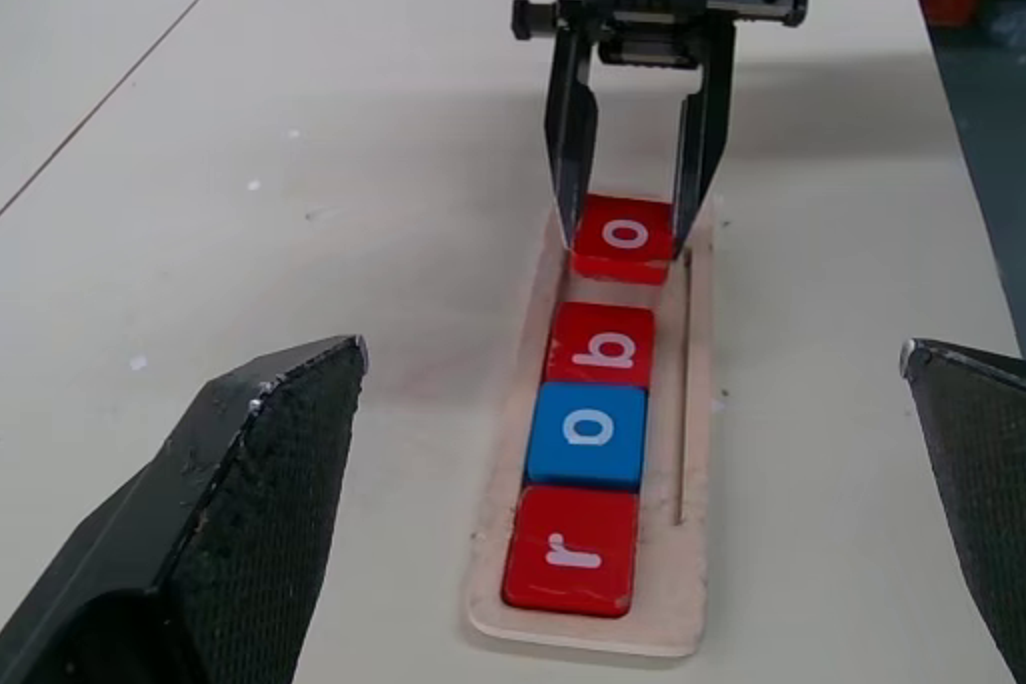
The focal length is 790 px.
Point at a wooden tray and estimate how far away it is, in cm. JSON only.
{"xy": [665, 623], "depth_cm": 18.6}
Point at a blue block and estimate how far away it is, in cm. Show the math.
Location: (589, 427)
Edge pixels: (533, 431), (643, 440)
Span in pixels = √((643 − 533)² + (440 − 431)²) = 110 px
Real span ≈ 3.0 cm
Depth = focal length × real span / span in pixels = 790 × 3.0 / 110 = 21.5 cm
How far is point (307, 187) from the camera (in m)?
0.30
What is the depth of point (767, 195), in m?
0.29
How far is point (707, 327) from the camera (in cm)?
24.5
